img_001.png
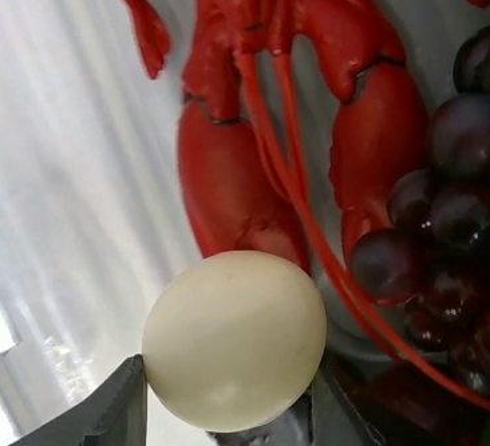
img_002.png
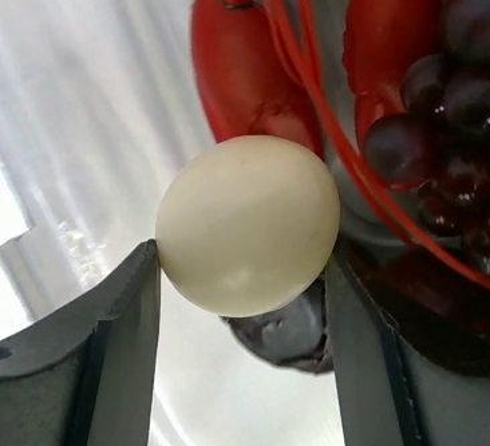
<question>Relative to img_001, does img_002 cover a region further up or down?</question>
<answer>down</answer>
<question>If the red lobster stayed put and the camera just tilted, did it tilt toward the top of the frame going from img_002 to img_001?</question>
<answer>yes</answer>
